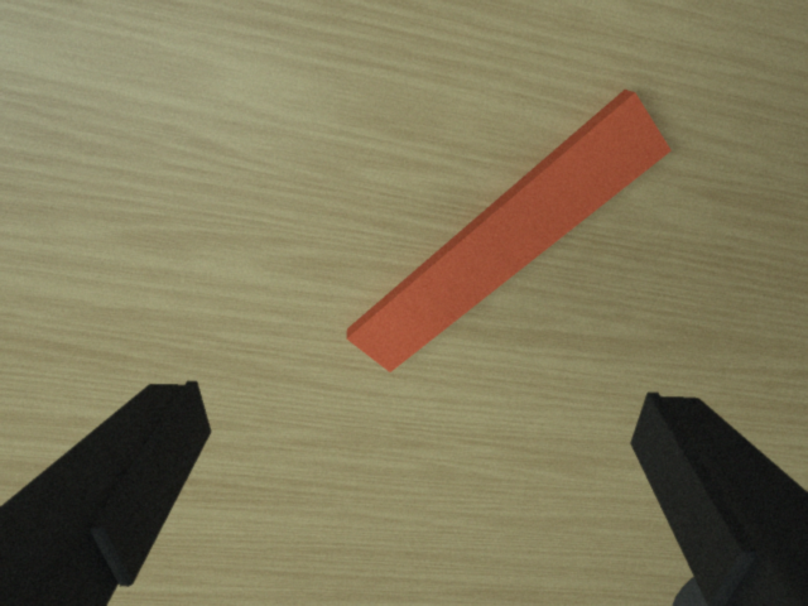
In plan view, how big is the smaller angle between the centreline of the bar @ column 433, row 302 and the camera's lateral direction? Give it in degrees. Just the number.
43
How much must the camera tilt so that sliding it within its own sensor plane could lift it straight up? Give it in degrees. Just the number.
58
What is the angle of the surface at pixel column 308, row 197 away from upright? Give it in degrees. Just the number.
90
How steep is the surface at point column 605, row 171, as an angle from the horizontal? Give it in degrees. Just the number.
0
